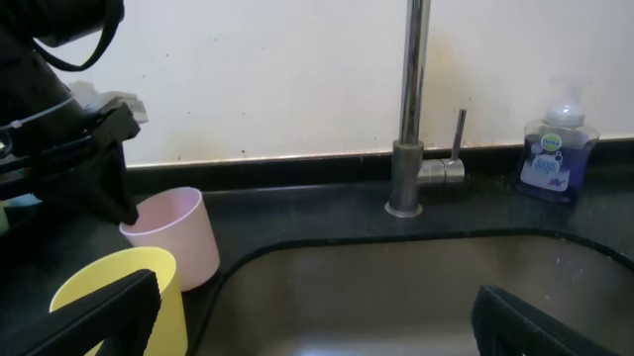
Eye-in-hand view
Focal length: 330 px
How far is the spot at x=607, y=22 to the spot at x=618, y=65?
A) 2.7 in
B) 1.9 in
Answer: A
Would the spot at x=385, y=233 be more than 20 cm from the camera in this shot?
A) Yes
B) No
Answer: A
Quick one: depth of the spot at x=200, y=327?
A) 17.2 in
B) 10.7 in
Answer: B
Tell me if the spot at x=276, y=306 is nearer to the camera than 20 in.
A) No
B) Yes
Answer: B
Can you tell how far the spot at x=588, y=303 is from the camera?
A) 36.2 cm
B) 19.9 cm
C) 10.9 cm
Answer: A
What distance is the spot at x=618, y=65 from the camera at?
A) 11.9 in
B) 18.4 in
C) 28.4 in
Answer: B
